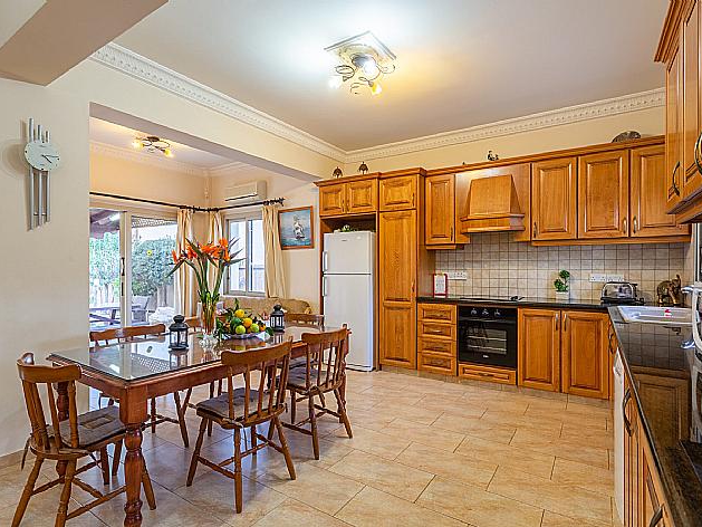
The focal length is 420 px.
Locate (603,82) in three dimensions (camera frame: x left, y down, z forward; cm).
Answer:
(-226, -163, 376)

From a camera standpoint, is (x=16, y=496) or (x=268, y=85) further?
(x=268, y=85)

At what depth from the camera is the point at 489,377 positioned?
441 cm

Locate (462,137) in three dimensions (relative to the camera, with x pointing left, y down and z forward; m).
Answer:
(-1.36, -1.53, 5.09)

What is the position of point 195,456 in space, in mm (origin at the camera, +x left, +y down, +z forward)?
(897, 1112, 2399)

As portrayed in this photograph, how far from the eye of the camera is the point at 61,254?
2873 mm

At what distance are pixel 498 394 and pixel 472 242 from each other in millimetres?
1773

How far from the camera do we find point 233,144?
4.15 metres

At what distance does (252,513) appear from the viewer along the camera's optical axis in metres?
2.17

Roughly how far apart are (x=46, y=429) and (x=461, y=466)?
2342mm

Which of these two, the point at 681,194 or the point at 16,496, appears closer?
the point at 681,194

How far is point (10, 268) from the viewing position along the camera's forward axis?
2.64m

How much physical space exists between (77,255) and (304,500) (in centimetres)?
227

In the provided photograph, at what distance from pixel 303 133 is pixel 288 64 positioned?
1708 mm

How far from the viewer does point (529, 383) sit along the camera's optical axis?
420 centimetres

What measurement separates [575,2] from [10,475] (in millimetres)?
4548

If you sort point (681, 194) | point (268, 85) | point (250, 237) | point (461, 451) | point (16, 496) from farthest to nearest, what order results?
point (250, 237)
point (268, 85)
point (461, 451)
point (16, 496)
point (681, 194)

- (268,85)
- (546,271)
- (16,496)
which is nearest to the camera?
(16,496)

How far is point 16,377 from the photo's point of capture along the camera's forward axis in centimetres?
268

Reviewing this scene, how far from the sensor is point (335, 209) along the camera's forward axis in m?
5.48

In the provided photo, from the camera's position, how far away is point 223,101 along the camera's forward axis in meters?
3.98

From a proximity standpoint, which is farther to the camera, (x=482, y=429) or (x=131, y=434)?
(x=482, y=429)

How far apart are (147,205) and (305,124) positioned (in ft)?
9.45
